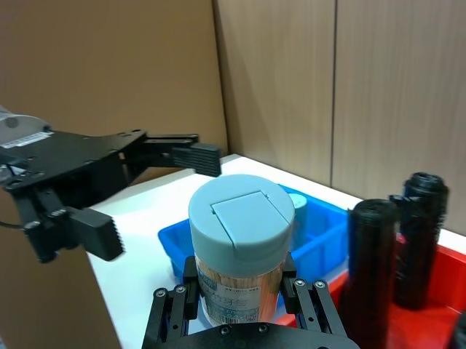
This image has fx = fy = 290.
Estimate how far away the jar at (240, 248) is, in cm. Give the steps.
True size ≈ 4.1 cm
Endpoints: (194, 252), (288, 245)
Size in pixels = √((288 - 194)² + (252 - 245)²) = 94 px
Depth = focal length × true size / size in pixels = 290 × 4.1 / 94 = 12.6 cm
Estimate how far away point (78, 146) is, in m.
0.18
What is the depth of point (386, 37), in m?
0.46
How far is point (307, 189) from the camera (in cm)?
66.0
